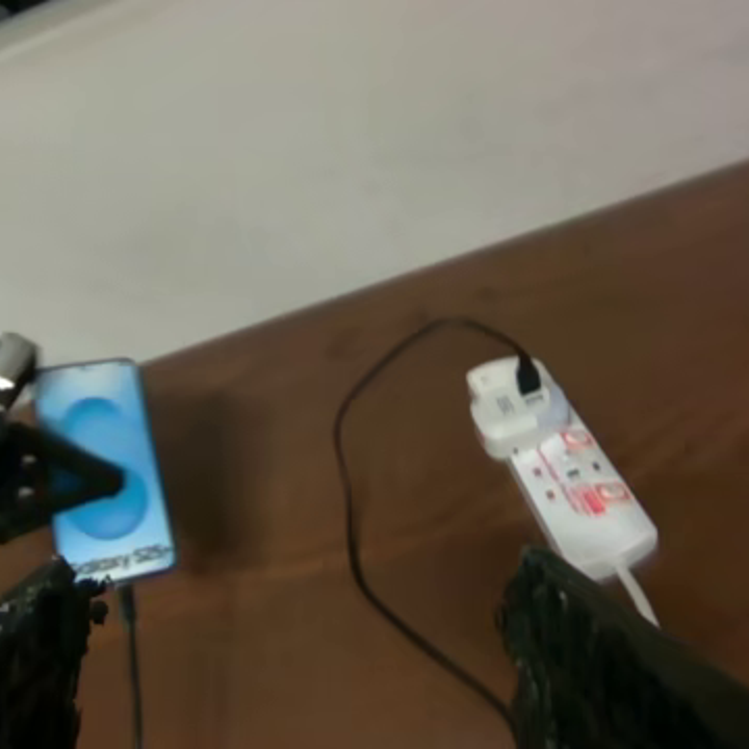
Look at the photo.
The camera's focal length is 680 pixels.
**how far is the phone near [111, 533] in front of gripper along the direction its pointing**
10.7 inches.

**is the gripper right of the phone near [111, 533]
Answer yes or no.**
Yes.

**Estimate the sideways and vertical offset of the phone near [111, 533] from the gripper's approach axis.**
Left: 4.2 inches / down: 7.8 inches.

